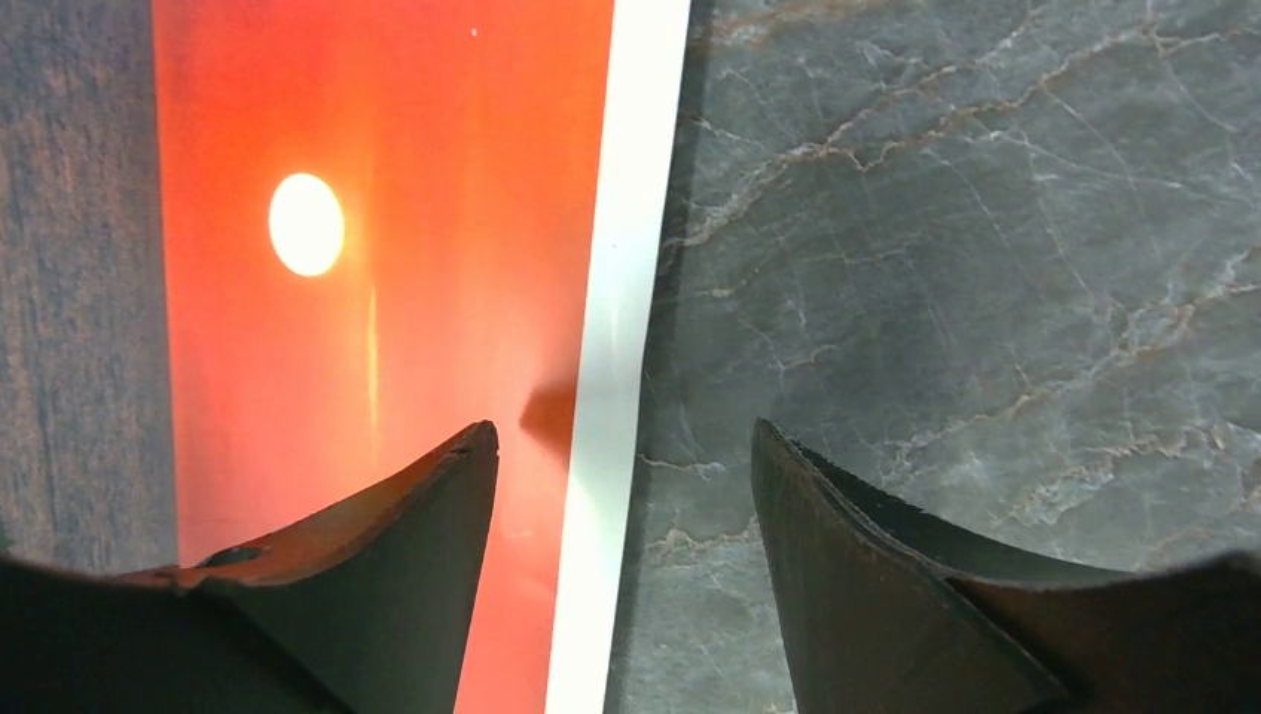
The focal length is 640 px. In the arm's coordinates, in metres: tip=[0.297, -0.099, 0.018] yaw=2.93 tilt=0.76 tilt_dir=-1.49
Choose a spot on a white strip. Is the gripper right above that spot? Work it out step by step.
White strip: pixel (623, 170)
Going straight down, the gripper lands at: (632, 423)
Offset right in the image ≈ -0.002 m
Offset up in the image ≈ 0.060 m
Image right, in the arm's axes = (cos(yaw), sin(yaw)) = (cos(2.93), sin(2.93)) = (-0.978, 0.210)
Image up, in the arm's axes = (-sin(yaw), cos(yaw)) = (-0.210, -0.978)
Move = offset right × image right + offset up × image up = -0.002 × (-0.978, 0.210) + 0.060 × (-0.210, -0.978) = (-0.011, -0.059) m
Target = tip + move = (0.297, -0.099) + (-0.011, -0.059) = (0.286, -0.158) m
Length of the move = √((-0.011)² + (-0.059)²) = 0.060 m
Lined up (within 0.02 m)? 0.060 ≥ 0.02, so no
